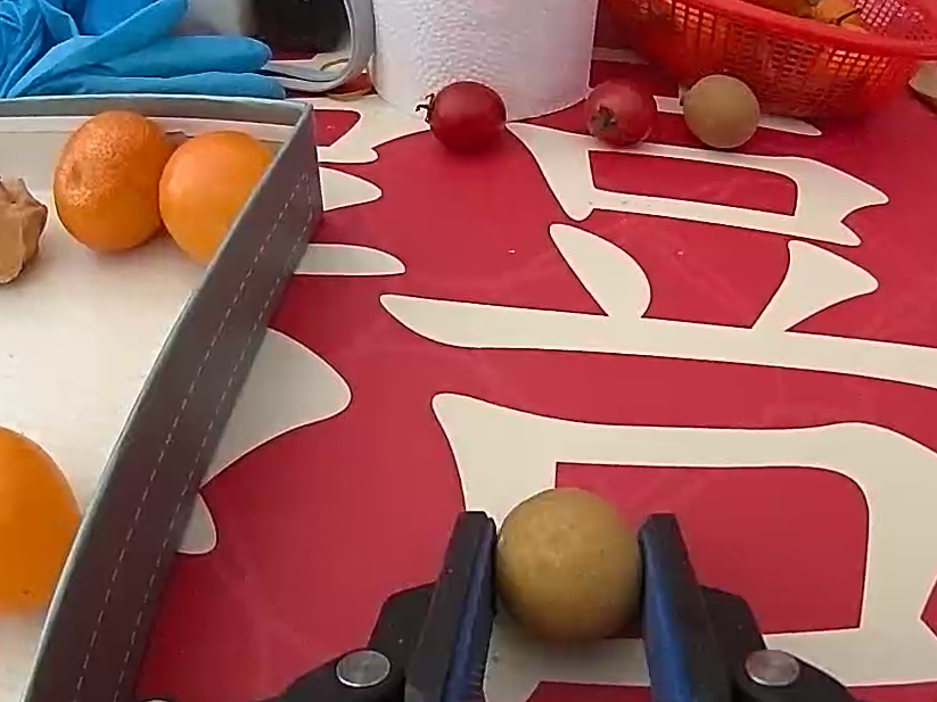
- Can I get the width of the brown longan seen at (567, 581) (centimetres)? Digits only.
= 2.3
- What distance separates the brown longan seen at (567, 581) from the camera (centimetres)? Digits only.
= 10.5
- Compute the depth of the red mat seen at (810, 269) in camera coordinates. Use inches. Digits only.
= 7.6
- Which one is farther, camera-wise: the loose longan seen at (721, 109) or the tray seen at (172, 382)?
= loose longan
